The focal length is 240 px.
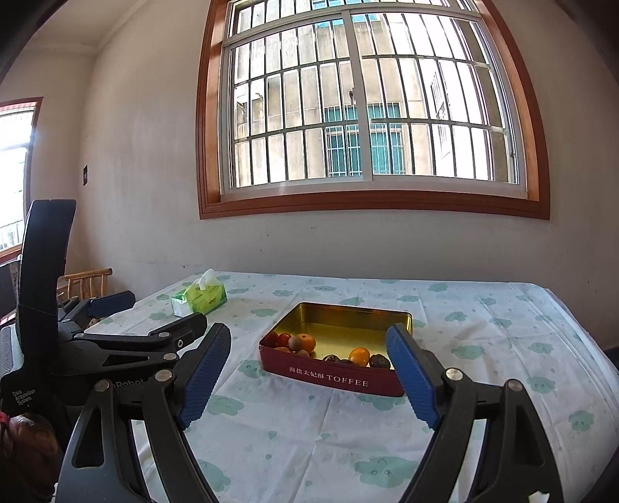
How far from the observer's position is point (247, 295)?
2.291ft

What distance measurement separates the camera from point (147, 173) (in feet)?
3.75

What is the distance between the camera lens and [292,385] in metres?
0.33

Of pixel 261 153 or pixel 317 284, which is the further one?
pixel 261 153

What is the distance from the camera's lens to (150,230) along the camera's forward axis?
4.080 feet

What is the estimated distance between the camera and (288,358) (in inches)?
13.41

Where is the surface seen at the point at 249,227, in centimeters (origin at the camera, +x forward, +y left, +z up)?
(99.8, 25.4, 15.1)

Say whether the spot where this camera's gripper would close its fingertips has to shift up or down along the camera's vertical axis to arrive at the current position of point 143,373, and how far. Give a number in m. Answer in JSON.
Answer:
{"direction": "down", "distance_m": 0.022}

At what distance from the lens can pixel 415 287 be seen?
2.174 ft

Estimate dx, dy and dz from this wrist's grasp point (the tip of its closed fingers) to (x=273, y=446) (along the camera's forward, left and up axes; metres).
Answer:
(0.093, 0.043, -0.184)

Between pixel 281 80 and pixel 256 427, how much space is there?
1.39 m

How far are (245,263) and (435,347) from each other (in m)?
0.86

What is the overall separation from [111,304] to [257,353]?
0.967ft

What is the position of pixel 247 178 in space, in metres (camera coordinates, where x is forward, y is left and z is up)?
(1.188, 0.327, 0.450)

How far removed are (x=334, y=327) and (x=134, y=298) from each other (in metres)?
0.39

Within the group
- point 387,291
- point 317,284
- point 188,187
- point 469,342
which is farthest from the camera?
point 188,187

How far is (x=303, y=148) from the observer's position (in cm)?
106.1

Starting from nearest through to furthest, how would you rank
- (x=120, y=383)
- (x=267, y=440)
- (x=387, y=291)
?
1. (x=120, y=383)
2. (x=267, y=440)
3. (x=387, y=291)

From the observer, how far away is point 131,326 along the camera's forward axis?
49.3cm

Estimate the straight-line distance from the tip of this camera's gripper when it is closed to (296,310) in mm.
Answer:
375

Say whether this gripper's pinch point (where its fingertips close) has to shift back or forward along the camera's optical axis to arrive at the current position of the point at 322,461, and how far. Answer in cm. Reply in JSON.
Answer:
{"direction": "forward", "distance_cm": 7.0}

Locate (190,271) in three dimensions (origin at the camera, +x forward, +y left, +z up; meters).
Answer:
(1.190, 0.640, -0.047)

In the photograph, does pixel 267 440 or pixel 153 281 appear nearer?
pixel 267 440

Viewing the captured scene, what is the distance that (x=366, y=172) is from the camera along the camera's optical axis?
0.88 m

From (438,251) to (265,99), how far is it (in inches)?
44.15

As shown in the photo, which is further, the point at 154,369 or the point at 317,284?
the point at 317,284

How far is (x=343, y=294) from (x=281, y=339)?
28.8 cm
